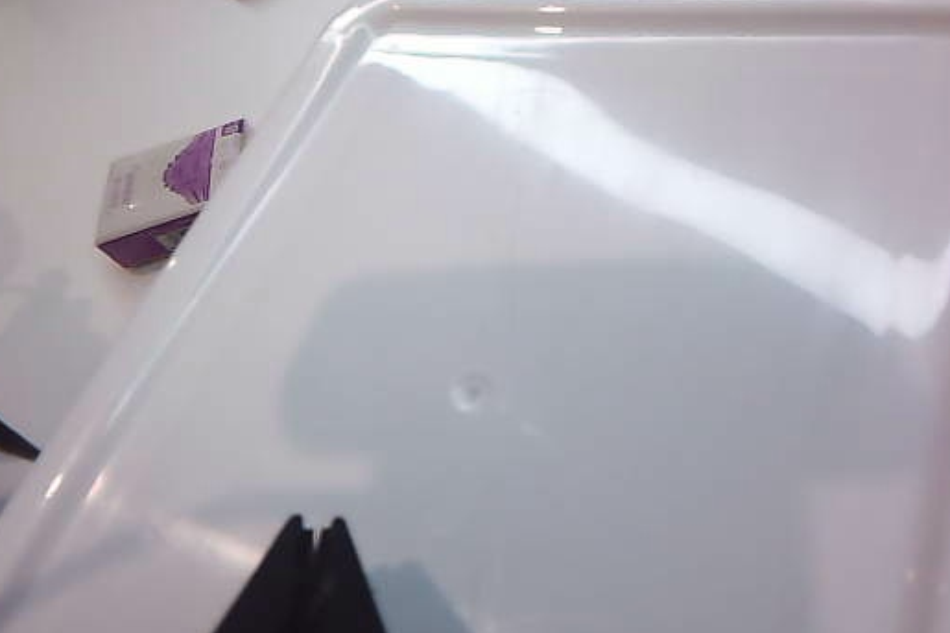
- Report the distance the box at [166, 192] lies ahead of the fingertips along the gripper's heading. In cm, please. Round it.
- 27 cm
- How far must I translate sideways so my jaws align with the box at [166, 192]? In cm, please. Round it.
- left: 10 cm
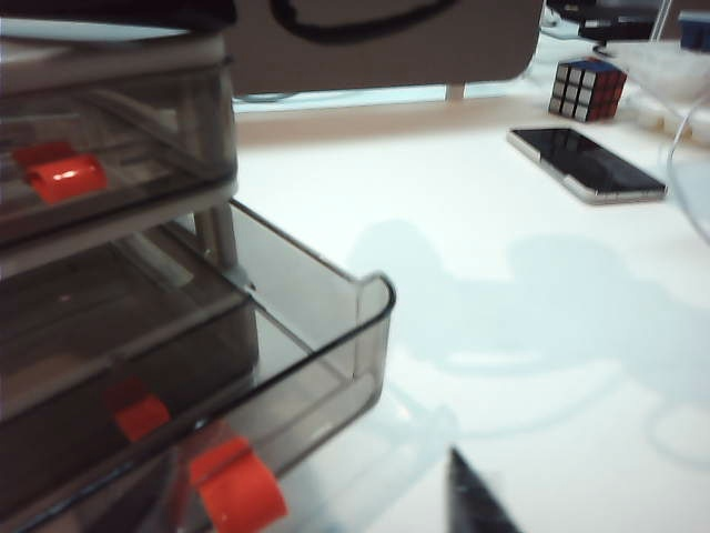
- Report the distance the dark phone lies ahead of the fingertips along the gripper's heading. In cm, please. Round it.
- 39 cm
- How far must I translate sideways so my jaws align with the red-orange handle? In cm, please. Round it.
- left: 2 cm
